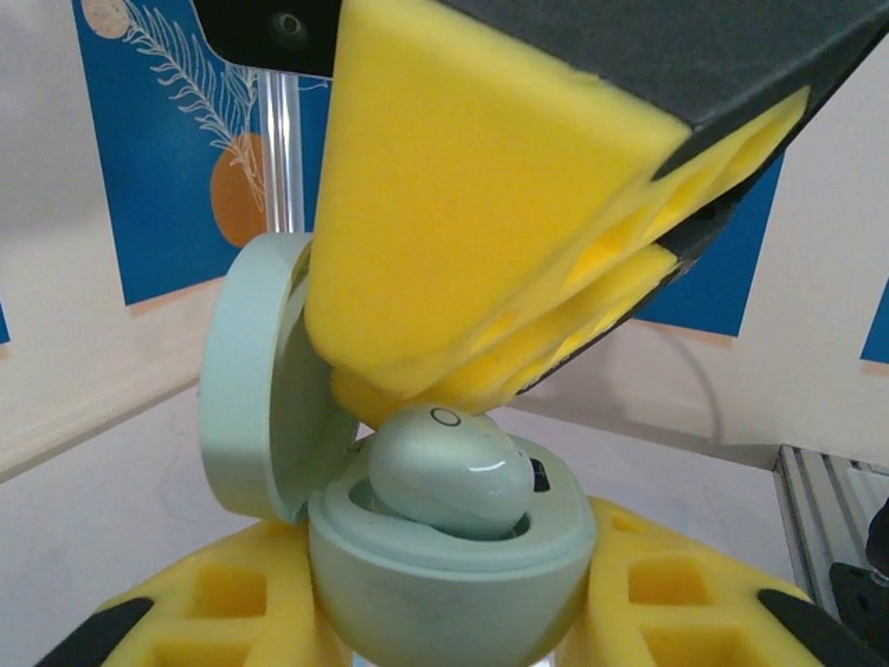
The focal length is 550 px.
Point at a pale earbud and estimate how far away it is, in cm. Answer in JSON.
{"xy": [449, 471], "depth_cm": 6.4}
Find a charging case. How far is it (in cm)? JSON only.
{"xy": [411, 594], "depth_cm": 5.8}
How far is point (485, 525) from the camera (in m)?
0.064
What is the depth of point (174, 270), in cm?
69.5
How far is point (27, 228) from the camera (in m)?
0.527
